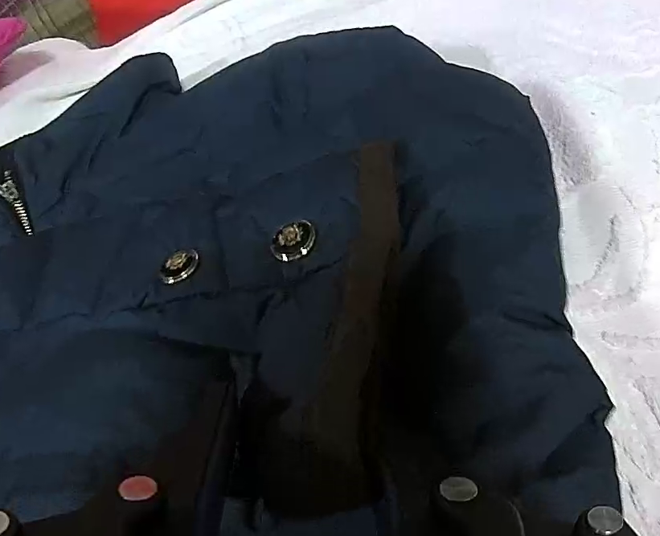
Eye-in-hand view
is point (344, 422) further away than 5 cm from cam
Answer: Yep
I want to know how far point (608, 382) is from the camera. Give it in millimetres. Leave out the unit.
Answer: 142
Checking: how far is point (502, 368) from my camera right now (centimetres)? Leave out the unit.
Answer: 11.7
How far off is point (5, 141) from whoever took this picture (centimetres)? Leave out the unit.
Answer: 42.5
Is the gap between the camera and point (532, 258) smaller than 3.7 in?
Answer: Nope
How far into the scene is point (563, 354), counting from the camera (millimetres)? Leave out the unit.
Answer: 120
